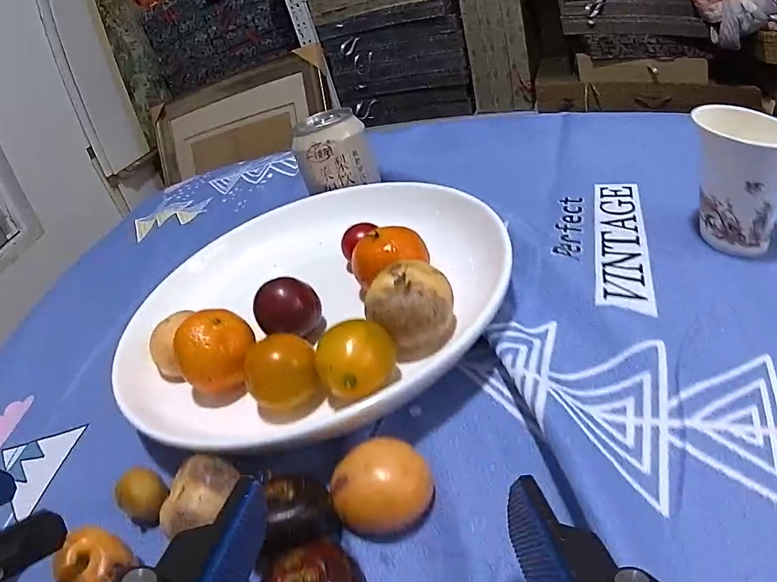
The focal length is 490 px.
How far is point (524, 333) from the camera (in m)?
0.246
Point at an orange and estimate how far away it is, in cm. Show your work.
Position in the image: (211, 344)
Opposite edges: (199, 391), (222, 309)
Apparent size = sqrt((222 - 199)^2 + (391 - 309)^2) = 85 px
Actual size ≈ 4.6 cm
Distance = focal length * actual size / apparent size = 490 * 4.6 / 85 = 26.5 cm
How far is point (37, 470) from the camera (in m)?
0.278
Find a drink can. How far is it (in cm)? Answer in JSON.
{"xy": [330, 147], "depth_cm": 36.2}
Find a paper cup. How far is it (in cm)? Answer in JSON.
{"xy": [744, 143], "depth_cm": 19.6}
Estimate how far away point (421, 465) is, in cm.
18.5
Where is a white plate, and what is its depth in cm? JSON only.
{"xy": [295, 240], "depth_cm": 37.4}
